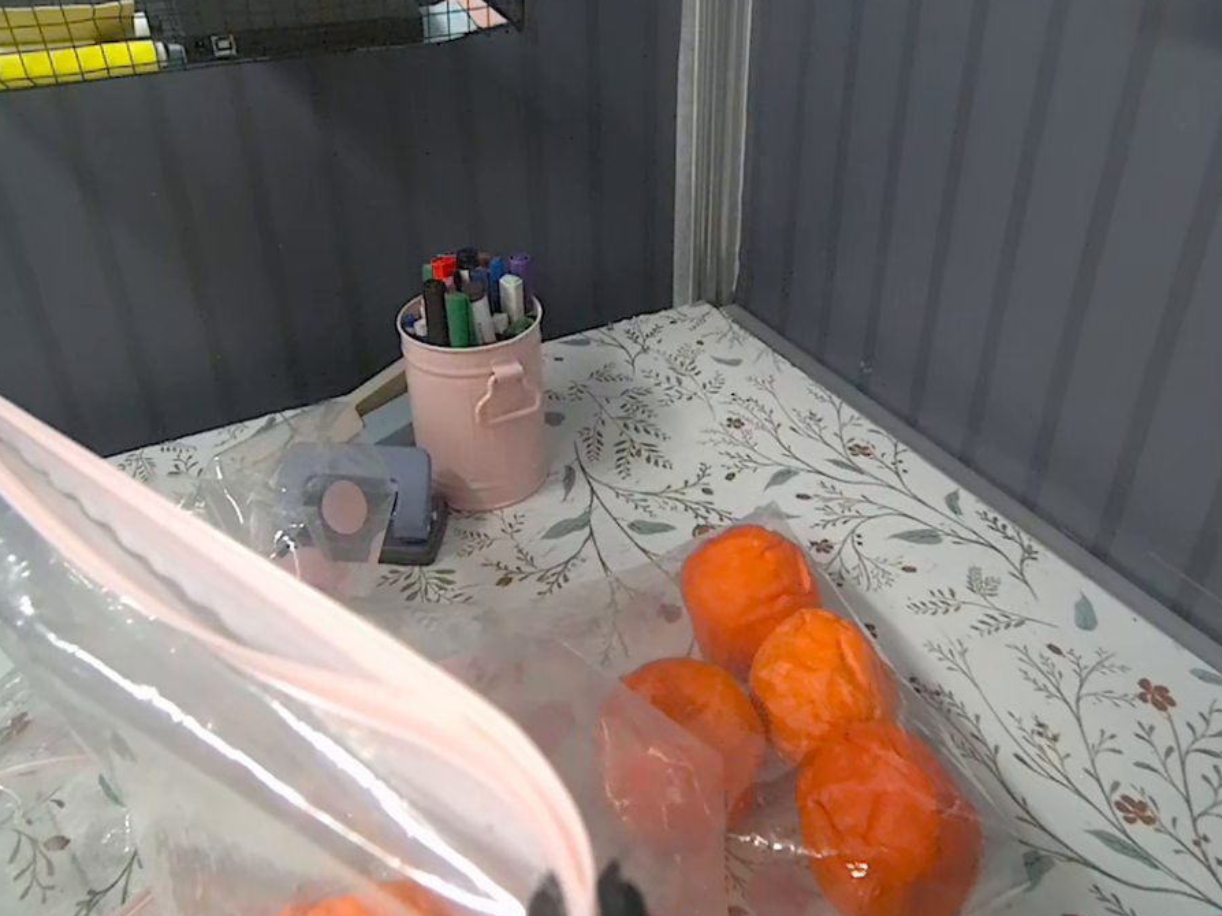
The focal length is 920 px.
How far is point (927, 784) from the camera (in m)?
0.367
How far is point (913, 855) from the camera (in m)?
0.357
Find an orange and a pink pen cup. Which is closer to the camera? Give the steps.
Orange: pixel (889, 819), depth ~ 36.3 cm
Pink pen cup: pixel (479, 391), depth ~ 58.1 cm
Comparison: 36.3 < 58.1
Answer: orange
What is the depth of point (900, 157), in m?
0.682
